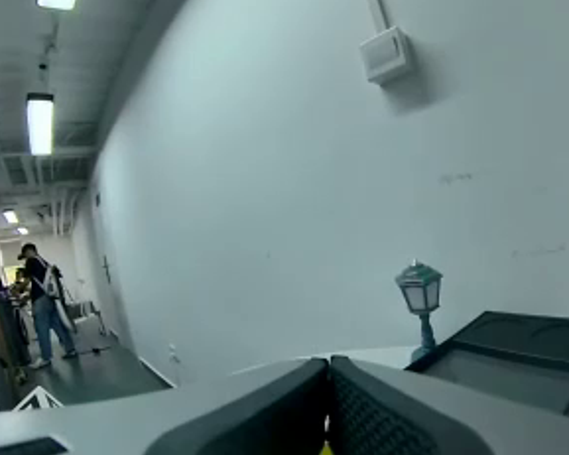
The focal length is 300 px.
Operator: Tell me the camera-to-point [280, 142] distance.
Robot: 0.808 meters
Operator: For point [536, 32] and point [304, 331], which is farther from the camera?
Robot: point [304, 331]
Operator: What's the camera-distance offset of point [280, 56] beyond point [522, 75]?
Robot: 0.411 meters
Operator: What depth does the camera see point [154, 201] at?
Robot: 1.670 meters
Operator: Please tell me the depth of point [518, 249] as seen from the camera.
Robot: 0.403 meters
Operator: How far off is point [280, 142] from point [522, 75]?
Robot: 0.601 meters
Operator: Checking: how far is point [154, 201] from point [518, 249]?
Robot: 1.708 meters
